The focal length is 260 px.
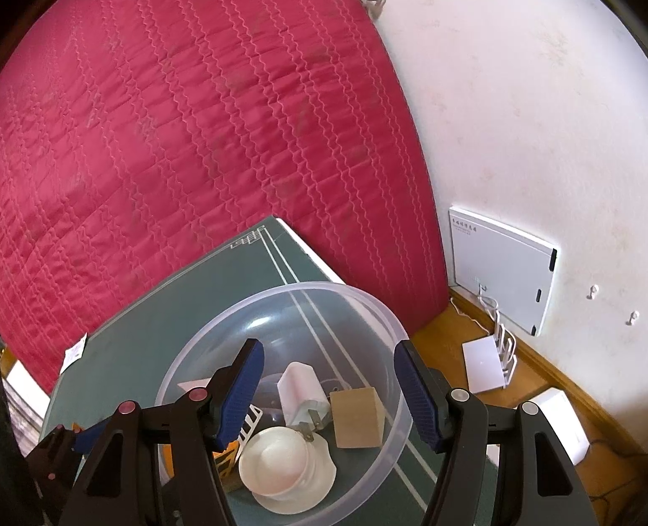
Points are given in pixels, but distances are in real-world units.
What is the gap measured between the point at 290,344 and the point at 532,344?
82.7 centimetres

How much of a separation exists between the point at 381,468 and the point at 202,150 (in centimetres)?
63.2

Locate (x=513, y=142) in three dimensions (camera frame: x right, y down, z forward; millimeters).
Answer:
(433, -286, 430)

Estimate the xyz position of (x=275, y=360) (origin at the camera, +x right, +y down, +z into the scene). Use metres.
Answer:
(-0.045, 0.089, 0.224)

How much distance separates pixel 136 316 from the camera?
44.0 centimetres

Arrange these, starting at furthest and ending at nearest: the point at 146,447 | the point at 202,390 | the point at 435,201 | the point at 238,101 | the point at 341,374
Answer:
the point at 435,201, the point at 238,101, the point at 341,374, the point at 202,390, the point at 146,447

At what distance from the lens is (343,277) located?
75.8 centimetres

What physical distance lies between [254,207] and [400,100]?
0.52 m

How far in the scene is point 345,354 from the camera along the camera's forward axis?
20.5 cm

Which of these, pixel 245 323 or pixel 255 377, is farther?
pixel 245 323

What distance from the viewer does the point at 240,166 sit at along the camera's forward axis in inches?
22.09

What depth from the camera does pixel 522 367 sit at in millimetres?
651

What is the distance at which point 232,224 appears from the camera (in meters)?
0.60

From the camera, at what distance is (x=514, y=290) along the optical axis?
62.8 centimetres

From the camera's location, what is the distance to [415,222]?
0.80 m

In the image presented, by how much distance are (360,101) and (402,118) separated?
145mm

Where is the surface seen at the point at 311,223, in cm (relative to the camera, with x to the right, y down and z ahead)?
(-3.2, -10.4, 66.6)

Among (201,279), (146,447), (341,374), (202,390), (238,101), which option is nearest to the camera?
(146,447)

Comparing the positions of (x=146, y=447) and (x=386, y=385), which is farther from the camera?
(x=386, y=385)

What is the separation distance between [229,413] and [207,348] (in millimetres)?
192

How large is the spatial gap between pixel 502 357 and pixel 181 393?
939 mm

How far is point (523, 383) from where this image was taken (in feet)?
1.99

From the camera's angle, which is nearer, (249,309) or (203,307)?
(249,309)
